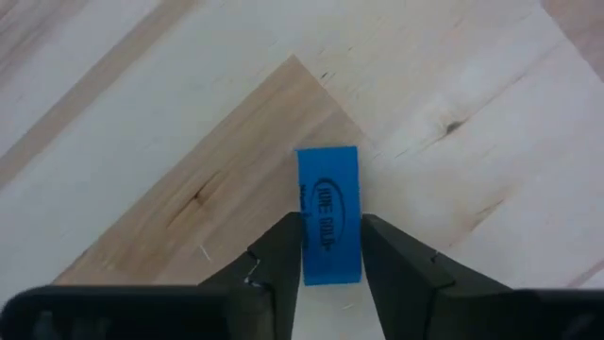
Question: Looking at this photo, what's the depth of the small blue eraser at (329, 212)?
[A] 5.6cm [B] 8.9cm
Answer: B

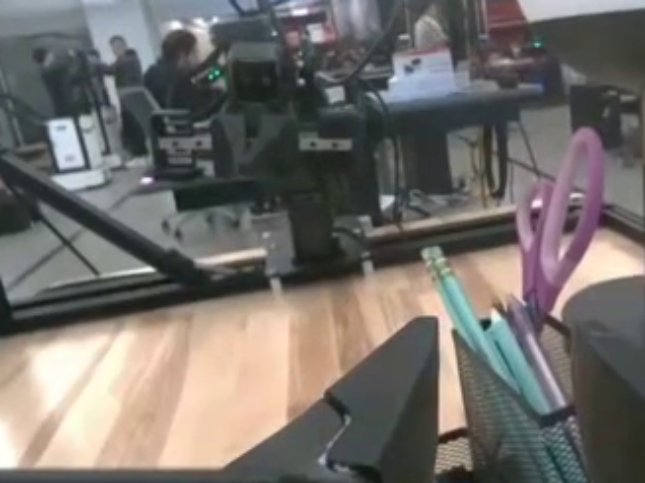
Question: Looking at this photo, what's the depth of the organizer at (525, 464)?
[A] 27.9cm [B] 14.1cm
Answer: A

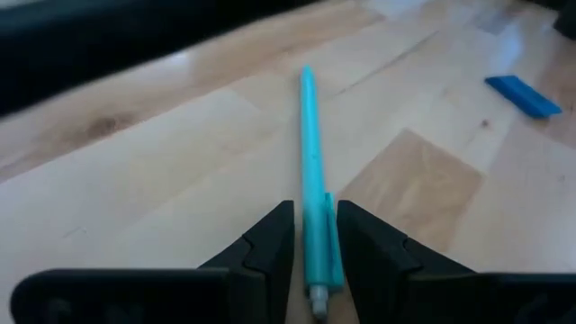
Question: Looking at this photo, what's the depth of the teal pen at (311, 180)?
[A] 11.0cm [B] 21.5cm
Answer: A

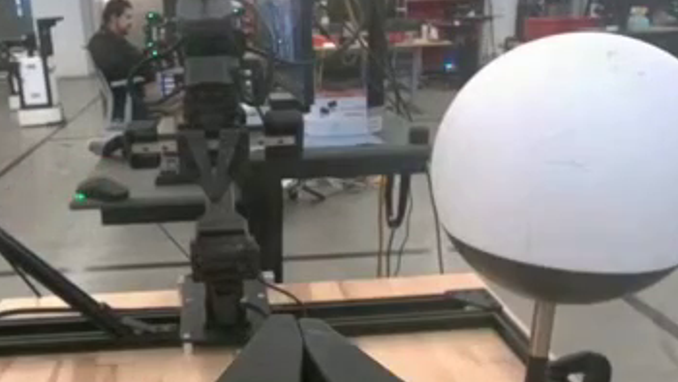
Question: Looking at this photo, what's the depth of the surface at (553, 320)?
[A] 53.4cm [B] 25.0cm
Answer: A

